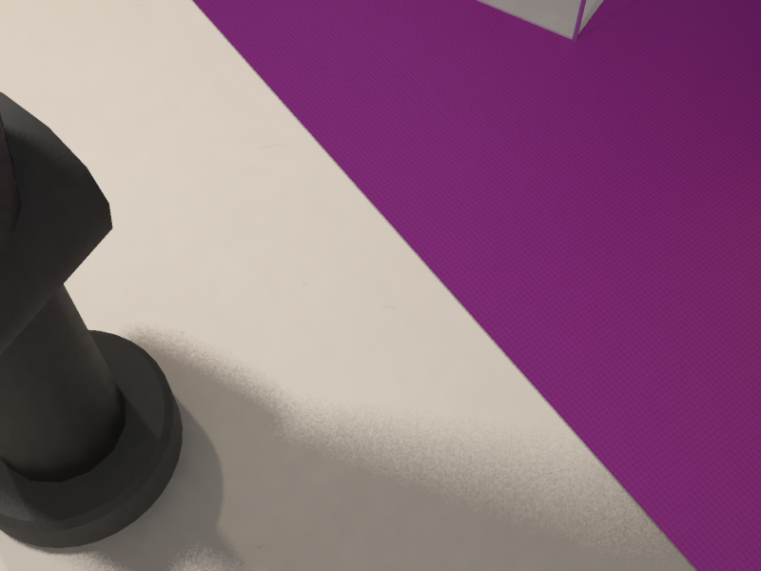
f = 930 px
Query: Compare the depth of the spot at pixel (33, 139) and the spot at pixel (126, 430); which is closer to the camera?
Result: The spot at pixel (33, 139).
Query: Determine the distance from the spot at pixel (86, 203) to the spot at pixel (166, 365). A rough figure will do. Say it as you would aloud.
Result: Twenty-one centimetres.
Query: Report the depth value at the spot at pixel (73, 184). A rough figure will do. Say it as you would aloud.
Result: Thirty-five centimetres.
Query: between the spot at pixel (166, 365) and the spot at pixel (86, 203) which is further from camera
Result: The spot at pixel (166, 365).
